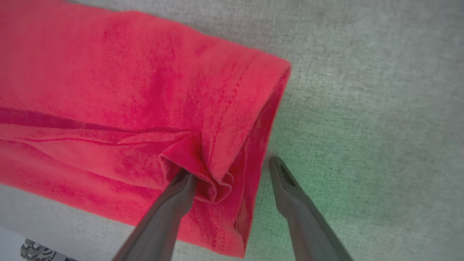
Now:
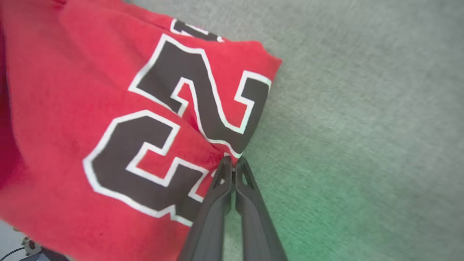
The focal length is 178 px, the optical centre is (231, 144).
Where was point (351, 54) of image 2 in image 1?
out of view
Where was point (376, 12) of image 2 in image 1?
out of view
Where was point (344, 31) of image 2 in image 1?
out of view
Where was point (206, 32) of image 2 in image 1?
out of view
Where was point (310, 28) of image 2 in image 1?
out of view
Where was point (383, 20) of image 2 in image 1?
out of view
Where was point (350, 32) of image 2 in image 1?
out of view
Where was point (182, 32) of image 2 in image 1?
out of view
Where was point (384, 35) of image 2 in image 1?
out of view
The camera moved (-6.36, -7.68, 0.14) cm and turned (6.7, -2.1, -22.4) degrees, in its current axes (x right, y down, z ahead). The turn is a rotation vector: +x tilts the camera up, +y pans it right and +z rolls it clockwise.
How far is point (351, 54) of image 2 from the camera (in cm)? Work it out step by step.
In image 1: out of view, so can't triangulate
Depth ≈ 9.9 cm
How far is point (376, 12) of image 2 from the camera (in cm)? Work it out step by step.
In image 1: out of view, so can't triangulate
Depth ≈ 9.8 cm
